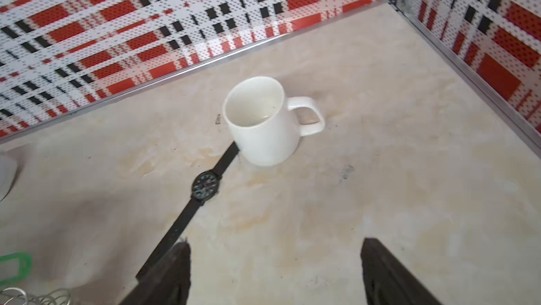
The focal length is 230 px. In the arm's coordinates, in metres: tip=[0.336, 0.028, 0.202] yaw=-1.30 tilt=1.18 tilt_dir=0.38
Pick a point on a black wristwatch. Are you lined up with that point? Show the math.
Black wristwatch: pixel (205, 184)
Going straight down, the gripper lands at: (322, 304)
Gap right in the picture ≈ -0.146 m
Gap up in the picture ≈ 0.136 m
Picture right, in the arm's axes = (cos(yaw), sin(yaw)) = (cos(-1.30), sin(-1.30)) = (0.267, -0.964)
Picture up, in the arm's axes = (-sin(yaw), cos(yaw)) = (0.964, 0.267)
Move = gap right × picture right + gap up × picture up = -0.146 × (0.267, -0.964) + 0.136 × (0.964, 0.267) = (0.092, 0.177) m
New position = tip + move = (0.336, 0.028) + (0.092, 0.177) = (0.428, 0.205) m
Distance to move = √(0.092² + 0.177²) = 0.199 m
Lined up (within 0.02 m)? 0.199 ≥ 0.02, so no
